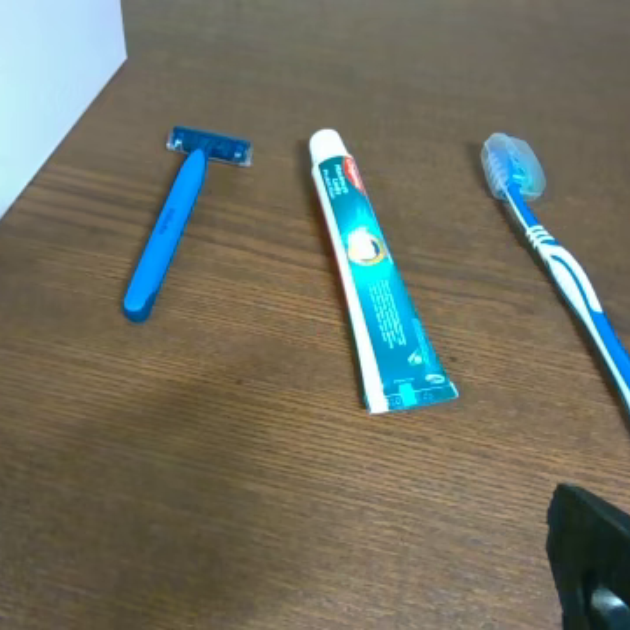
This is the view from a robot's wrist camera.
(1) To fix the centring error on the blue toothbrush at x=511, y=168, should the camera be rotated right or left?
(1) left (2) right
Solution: (2) right
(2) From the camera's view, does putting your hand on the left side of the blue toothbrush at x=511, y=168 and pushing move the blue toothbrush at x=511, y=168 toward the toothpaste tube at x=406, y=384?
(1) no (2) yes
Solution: (1) no
